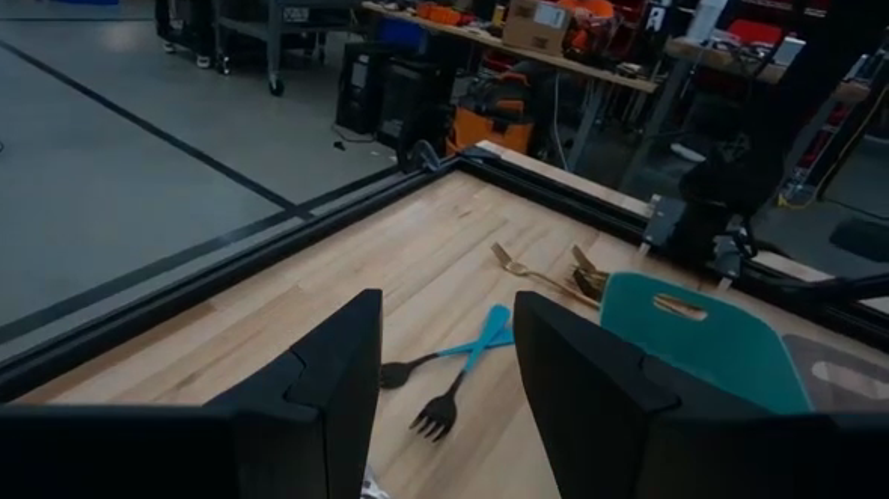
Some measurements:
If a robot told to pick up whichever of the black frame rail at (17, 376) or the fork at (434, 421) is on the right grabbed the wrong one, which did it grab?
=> The black frame rail.
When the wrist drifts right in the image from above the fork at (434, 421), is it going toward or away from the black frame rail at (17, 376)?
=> Away from.
